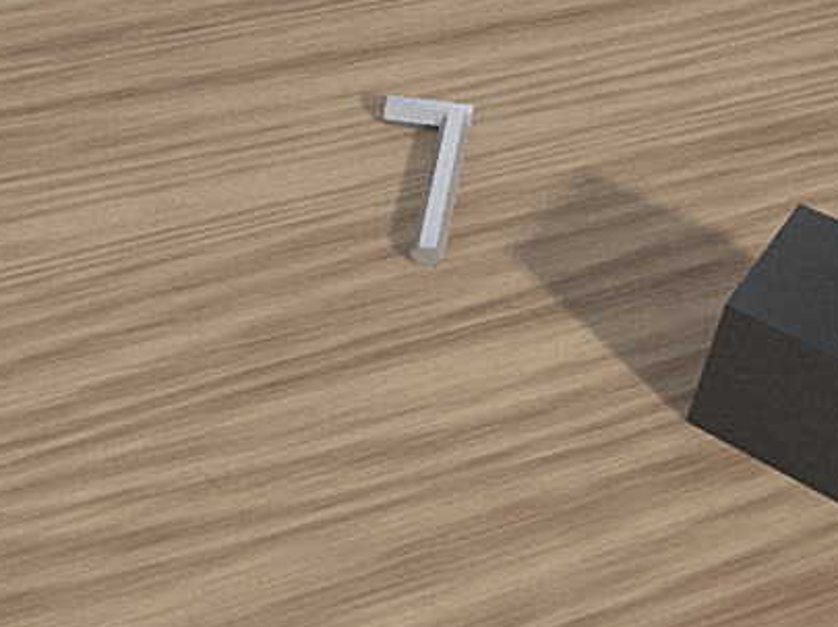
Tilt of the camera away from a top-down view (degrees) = 43
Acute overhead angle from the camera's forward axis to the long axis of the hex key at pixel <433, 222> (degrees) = 6
